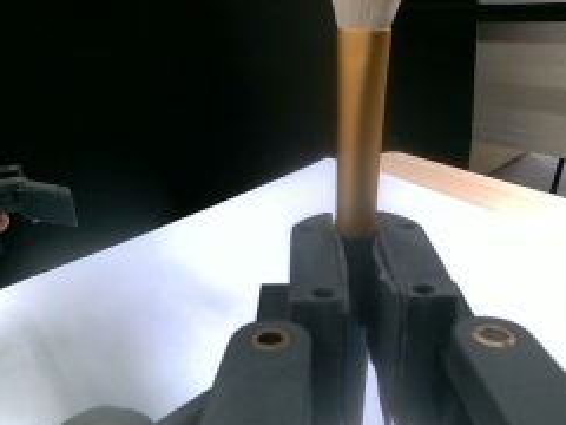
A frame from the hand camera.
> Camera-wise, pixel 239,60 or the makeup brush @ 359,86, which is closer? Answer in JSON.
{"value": "makeup brush @ 359,86"}
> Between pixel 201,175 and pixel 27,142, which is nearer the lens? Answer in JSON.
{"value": "pixel 27,142"}
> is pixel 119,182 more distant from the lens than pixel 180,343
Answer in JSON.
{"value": true}
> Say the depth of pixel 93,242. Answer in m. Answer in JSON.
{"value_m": 1.28}
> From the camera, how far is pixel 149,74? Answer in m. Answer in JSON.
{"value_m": 1.28}
